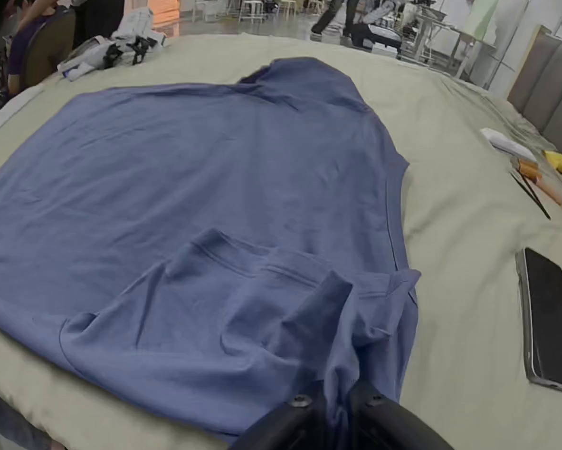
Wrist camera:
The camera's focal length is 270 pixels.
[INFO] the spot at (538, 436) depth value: 3.9 in
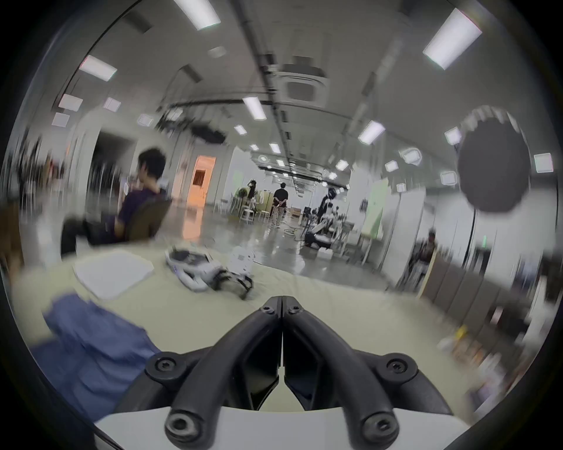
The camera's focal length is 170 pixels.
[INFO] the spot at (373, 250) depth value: 147.7 in
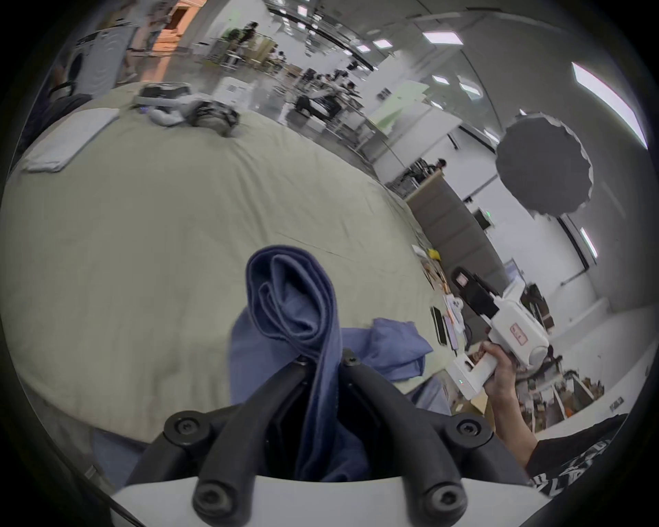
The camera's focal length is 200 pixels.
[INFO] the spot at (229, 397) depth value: 7.4 in
